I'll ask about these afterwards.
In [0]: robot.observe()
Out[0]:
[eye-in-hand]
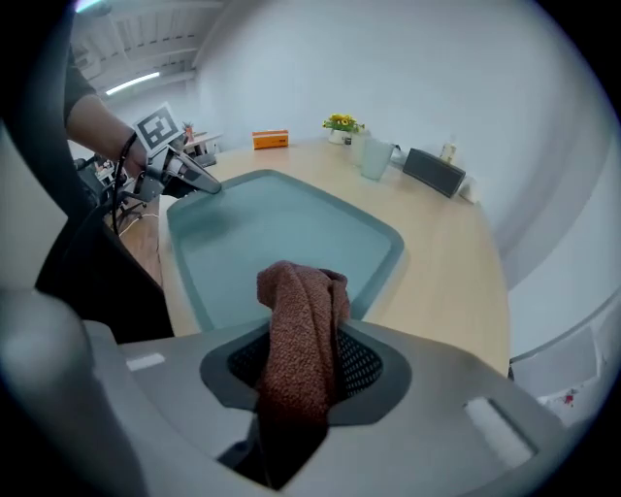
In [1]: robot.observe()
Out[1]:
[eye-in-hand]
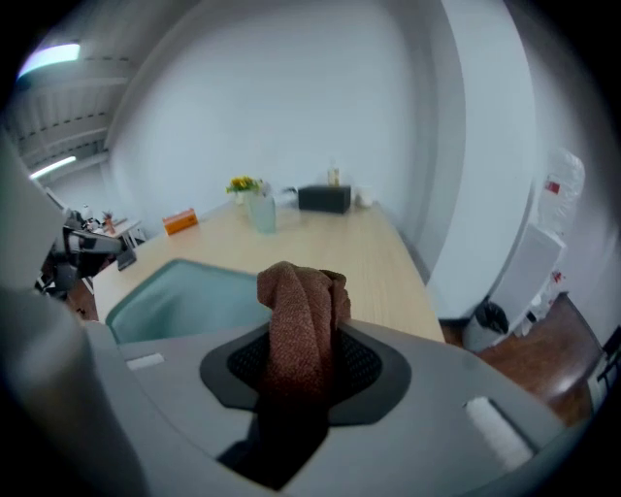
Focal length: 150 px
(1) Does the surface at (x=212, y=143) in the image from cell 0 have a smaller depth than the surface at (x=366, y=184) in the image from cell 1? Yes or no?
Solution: no
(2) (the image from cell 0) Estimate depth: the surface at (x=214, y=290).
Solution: 133mm
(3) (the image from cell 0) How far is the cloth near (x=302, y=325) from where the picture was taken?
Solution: 75mm
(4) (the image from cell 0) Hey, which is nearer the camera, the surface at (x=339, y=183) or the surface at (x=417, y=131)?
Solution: the surface at (x=339, y=183)
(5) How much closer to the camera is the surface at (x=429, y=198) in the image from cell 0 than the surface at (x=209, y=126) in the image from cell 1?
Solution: 447mm
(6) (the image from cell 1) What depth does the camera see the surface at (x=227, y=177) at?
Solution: 954mm
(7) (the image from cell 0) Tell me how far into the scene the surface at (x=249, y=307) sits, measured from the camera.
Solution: 126mm
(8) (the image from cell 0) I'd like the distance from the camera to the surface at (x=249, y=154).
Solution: 482mm
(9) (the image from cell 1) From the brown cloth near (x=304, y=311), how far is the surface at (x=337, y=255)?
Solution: 249mm
